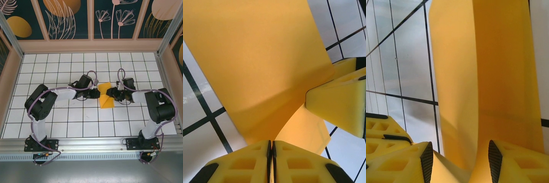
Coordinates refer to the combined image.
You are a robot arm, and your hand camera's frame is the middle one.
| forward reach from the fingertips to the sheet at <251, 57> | 5.5 centimetres |
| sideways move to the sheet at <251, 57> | left: 1.7 centimetres |
